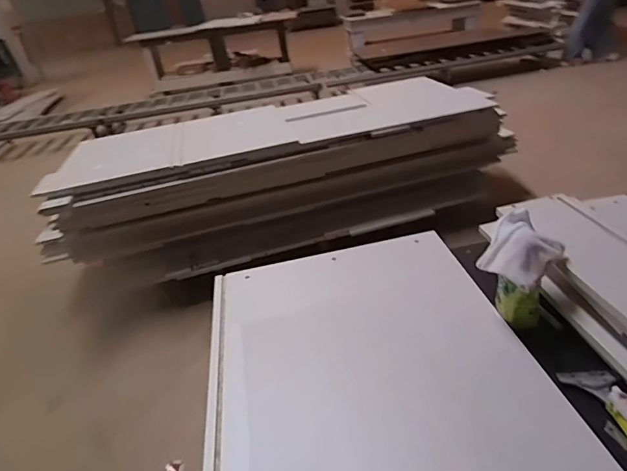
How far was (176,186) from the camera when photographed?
7.291 feet

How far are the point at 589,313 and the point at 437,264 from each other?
34.4cm

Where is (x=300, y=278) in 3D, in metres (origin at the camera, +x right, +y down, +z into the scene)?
(-0.030, 0.104, 1.090)

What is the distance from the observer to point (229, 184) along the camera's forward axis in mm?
2377

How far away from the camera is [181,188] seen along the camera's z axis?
227.5cm

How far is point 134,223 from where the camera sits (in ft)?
7.463

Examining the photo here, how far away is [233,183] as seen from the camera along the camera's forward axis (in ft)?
7.801

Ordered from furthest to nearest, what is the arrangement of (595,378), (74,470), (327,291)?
(74,470), (327,291), (595,378)

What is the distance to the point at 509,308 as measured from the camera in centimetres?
86.6

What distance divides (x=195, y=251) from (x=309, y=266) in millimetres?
1477

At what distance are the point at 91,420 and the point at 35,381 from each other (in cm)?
34.4

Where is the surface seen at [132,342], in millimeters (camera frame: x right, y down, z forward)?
(-901, 530, 2286)

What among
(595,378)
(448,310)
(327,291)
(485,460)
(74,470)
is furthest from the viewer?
(74,470)

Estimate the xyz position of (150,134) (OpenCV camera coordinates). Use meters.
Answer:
(-0.945, -0.590, 2.601)

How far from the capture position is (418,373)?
80.5 cm

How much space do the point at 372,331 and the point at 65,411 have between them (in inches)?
75.74

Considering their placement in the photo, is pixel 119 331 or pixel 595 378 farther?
pixel 119 331

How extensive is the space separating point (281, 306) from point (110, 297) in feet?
5.435

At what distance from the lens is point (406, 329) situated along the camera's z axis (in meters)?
0.898

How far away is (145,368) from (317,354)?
165.4 centimetres

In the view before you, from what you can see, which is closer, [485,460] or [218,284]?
[485,460]

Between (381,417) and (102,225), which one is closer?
(381,417)

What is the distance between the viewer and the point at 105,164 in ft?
7.507
